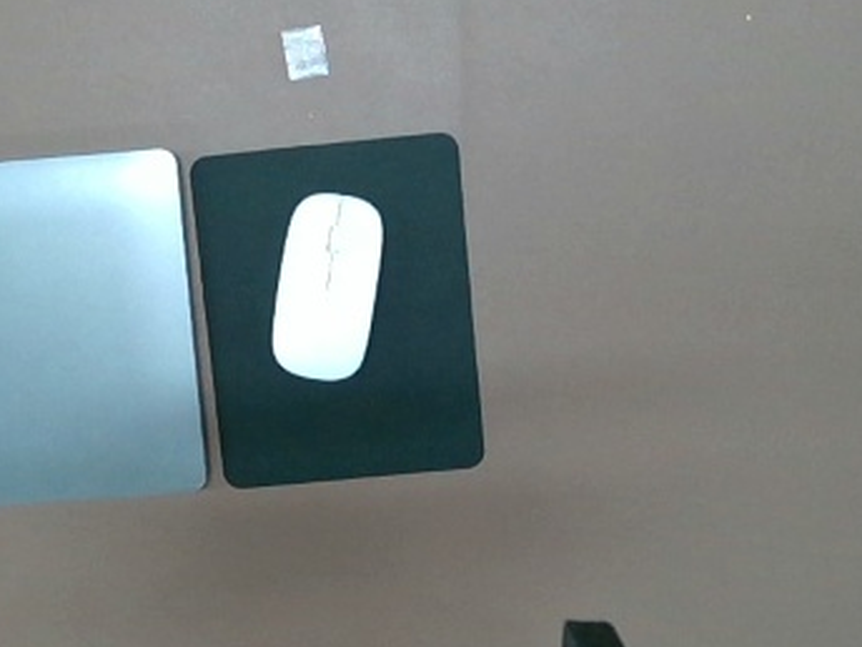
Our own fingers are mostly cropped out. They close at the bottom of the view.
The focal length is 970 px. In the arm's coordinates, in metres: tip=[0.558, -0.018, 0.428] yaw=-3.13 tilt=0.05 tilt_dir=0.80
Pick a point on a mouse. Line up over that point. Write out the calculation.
Mouse: at (332, 289)
Where the gripper would land: (345, 294)
Gap right in the picture: about -0.008 m
Gap up in the picture: about 0.003 m
Picture right, in the arm's axes = (cos(yaw), sin(yaw)) = (cos(-3.13), sin(-3.13)) = (-1.000, -0.012)
Picture up, in the arm's axes = (-sin(yaw), cos(yaw)) = (0.012, -1.000)
Move = gap right * picture right + gap up * picture up = -0.008 * (-1.000, -0.012) + 0.003 * (0.012, -1.000) = (0.008, -0.003) m
Target = tip + move = (0.558, -0.018) + (0.008, -0.003) = (0.566, -0.021) m
Length of the move = sqrt(0.008^2 + (-0.003)^2) = 0.009 m
Lined up before the move (within 0.02 m)? 0.009 < 0.02, so yes
